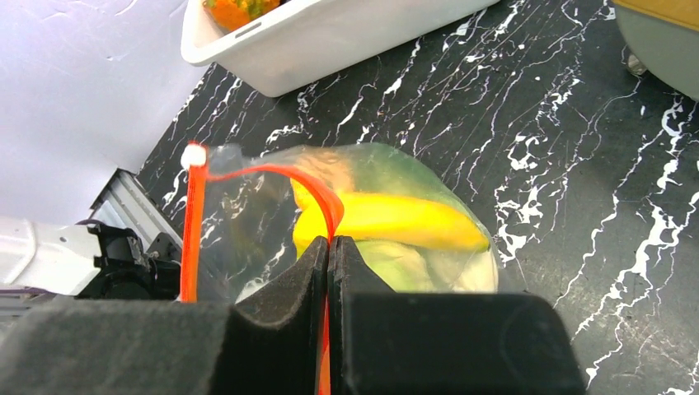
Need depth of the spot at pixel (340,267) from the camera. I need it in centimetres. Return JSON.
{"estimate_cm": 10.5}
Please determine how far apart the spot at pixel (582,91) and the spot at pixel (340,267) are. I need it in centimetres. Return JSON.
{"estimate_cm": 38.0}
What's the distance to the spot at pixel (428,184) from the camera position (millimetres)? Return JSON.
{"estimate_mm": 401}
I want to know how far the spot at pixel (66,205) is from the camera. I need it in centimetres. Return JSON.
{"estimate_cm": 65.1}
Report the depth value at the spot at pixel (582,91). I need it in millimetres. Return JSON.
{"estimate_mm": 365}
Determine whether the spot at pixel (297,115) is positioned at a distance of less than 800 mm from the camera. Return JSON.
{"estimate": true}
